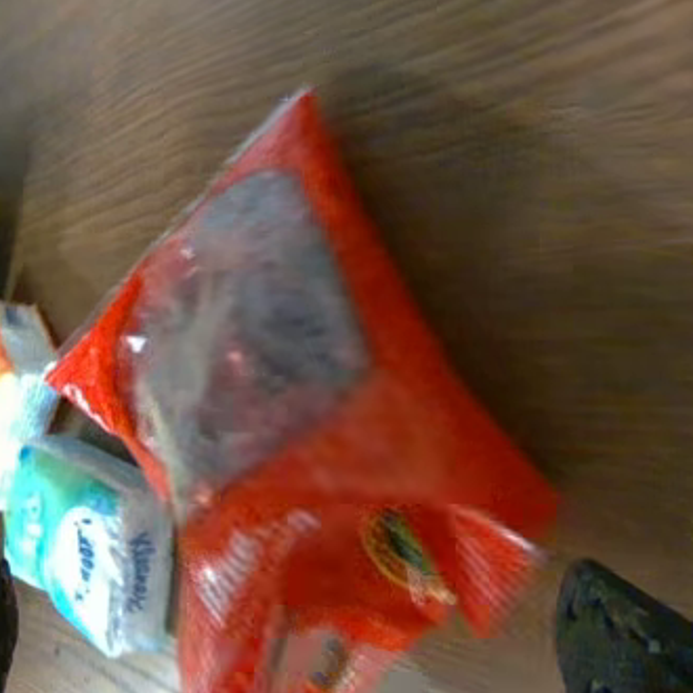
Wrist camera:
Which side of the frame should the arm head for if it wants to avoid the cream snack bag located at (5, 410): right or left?
a) right b) left

a) right

With x increasing rightward, is the step dx from the image centre to the cream snack bag located at (5, 410) positive?
a) yes b) no

b) no

